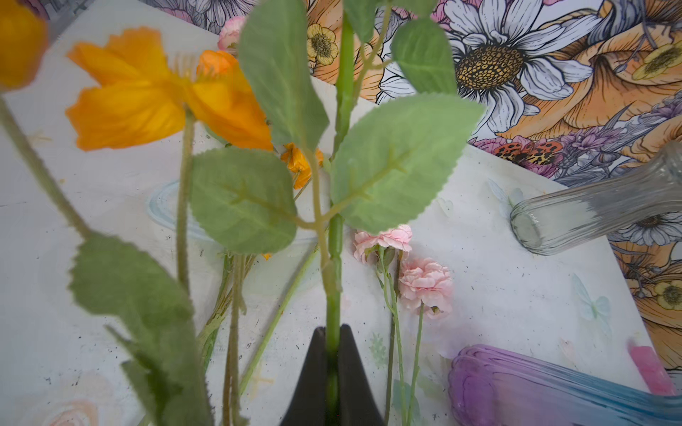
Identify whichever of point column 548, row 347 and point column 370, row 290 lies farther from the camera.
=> Between point column 548, row 347 and point column 370, row 290, the greater distance from the camera belongs to point column 548, row 347.
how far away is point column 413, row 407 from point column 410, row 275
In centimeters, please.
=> The distance from point column 410, row 275 to point column 413, row 407 is 14.0 cm.
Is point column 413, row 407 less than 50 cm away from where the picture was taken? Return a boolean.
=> true
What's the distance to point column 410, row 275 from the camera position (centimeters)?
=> The camera is separated from point column 410, row 275 by 29.9 cm.
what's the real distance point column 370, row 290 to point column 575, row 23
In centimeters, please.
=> Measured point to point, point column 370, row 290 and point column 575, row 23 are 46.8 cm apart.
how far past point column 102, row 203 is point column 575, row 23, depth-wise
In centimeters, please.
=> Behind point column 102, row 203, at a greater camera distance, sits point column 575, row 23, by 10.4 cm.
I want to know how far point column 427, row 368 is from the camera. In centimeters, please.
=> Point column 427, row 368 is at a depth of 30.2 cm.
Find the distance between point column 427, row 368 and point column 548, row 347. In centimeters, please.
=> The distance from point column 427, row 368 to point column 548, row 347 is 24.9 cm.
